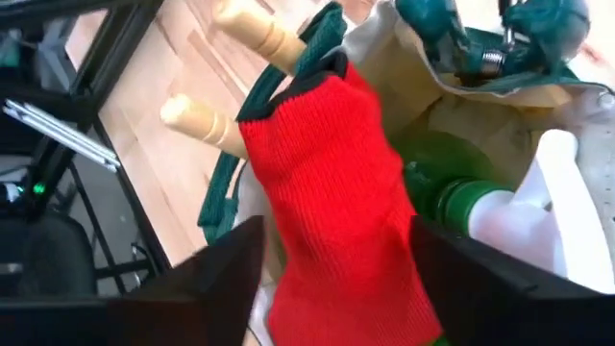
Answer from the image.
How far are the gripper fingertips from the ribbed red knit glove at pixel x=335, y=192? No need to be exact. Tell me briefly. Measured from the fingertips, the ribbed red knit glove at pixel x=335, y=192 is 12 millimetres away.
